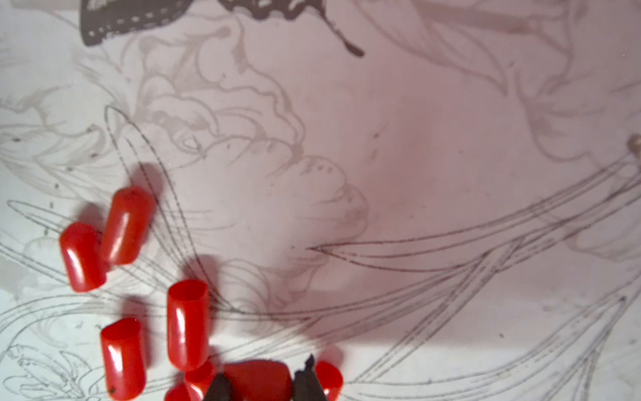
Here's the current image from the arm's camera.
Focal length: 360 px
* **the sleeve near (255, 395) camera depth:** 8.8 centimetres
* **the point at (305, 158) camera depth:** 9.1 centimetres
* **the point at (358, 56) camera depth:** 8.4 centimetres
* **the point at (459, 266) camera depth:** 10.3 centimetres
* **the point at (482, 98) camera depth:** 8.9 centimetres
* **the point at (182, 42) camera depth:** 8.0 centimetres
